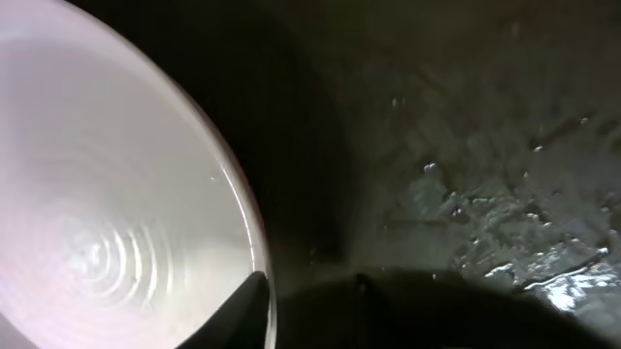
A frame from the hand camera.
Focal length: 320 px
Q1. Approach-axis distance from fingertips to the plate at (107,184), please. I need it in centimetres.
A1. Approx. 3.7 centimetres.

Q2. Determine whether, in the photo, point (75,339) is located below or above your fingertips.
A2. In the photo, point (75,339) is below the fingertips.

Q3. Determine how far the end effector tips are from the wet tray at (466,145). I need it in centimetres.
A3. About 6.3 centimetres.

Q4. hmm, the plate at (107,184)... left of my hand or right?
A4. Hmm, left.

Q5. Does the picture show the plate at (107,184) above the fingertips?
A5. Yes.

